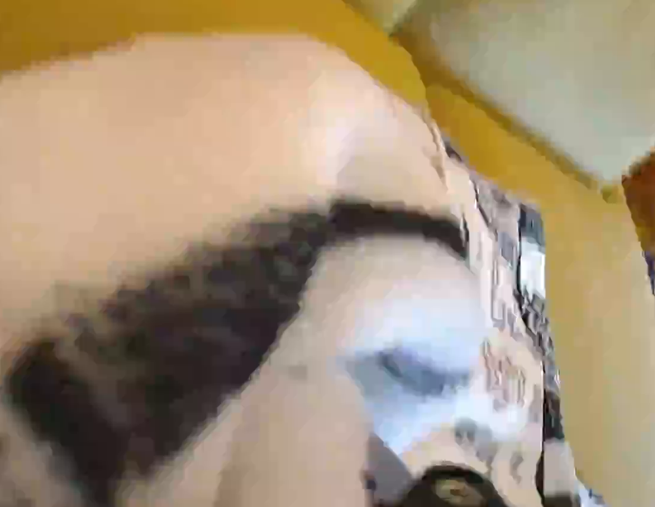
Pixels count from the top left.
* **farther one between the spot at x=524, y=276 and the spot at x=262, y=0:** The spot at x=524, y=276
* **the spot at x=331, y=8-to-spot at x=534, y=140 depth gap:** 13.8 in
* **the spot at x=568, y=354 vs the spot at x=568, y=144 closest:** The spot at x=568, y=354
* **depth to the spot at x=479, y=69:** 31.2 in
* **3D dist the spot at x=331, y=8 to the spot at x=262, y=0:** 4.3 in
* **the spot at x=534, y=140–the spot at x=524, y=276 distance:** 15.9 in
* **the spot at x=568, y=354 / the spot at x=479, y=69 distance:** 14.9 in
